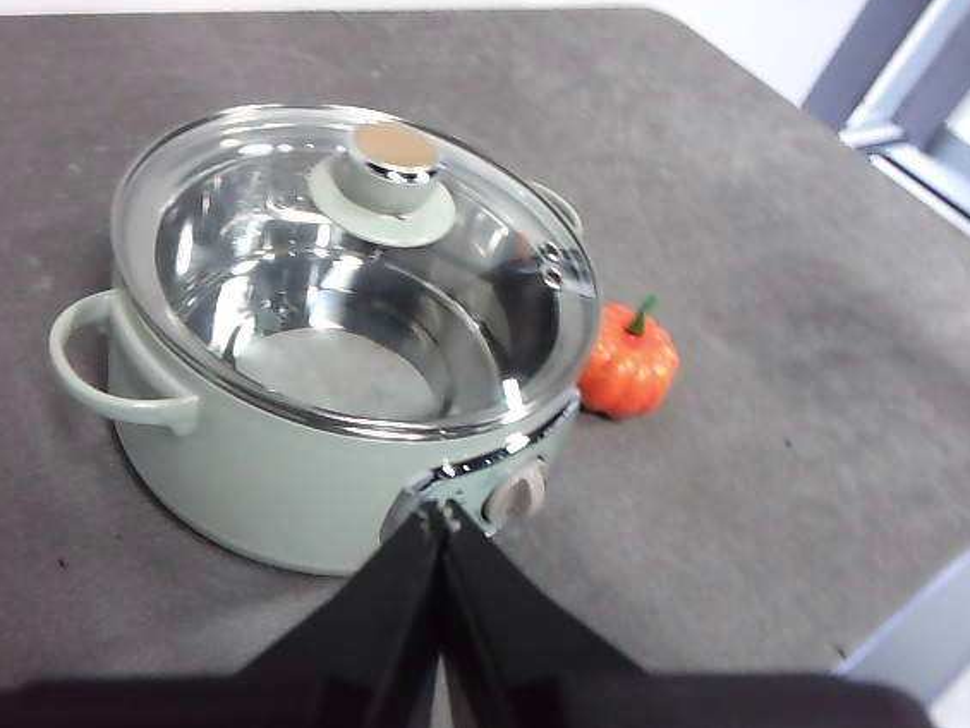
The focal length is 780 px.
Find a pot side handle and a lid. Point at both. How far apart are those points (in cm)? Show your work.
Pot side handle: pixel (175, 411), depth ≈ 31.8 cm
Lid: pixel (340, 263), depth ≈ 49.1 cm
Difference across the image ≈ 9.5 cm
Depth difference = 49.1 - 31.8 = 17.3 cm
Total distance = √(difference across the image² + depth difference²) = √(9.5² + 17.3²) = 19.7 cm
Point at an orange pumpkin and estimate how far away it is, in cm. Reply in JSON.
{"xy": [629, 371], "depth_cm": 51.1}
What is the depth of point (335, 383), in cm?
49.0
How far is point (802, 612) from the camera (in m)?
0.475
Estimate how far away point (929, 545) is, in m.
0.540
